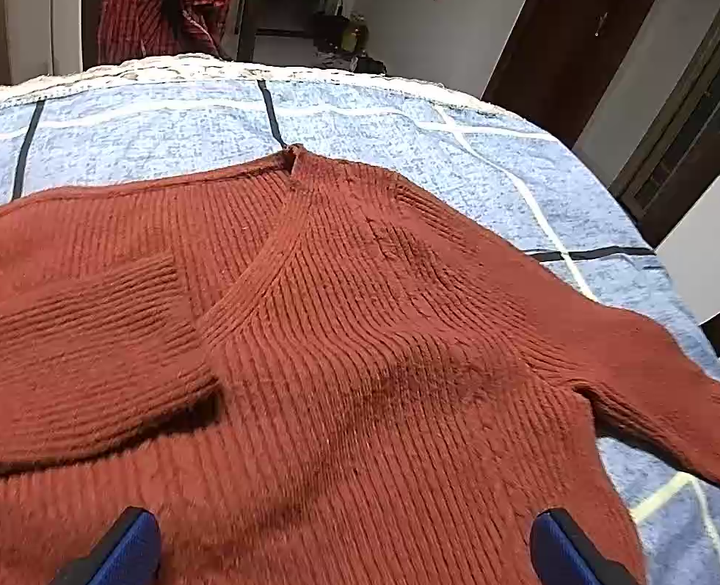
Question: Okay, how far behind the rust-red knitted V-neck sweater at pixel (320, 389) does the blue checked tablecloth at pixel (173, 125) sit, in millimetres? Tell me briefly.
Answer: My estimate is 105 mm.

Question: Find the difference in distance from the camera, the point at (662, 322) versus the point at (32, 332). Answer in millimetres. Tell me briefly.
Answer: Depth difference is 123 mm.

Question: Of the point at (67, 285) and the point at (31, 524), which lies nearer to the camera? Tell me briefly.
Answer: The point at (31, 524) is the nearer one.

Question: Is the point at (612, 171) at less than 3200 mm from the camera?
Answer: yes

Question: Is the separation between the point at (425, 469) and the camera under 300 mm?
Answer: yes

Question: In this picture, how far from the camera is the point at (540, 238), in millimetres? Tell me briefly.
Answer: Approximately 277 mm.

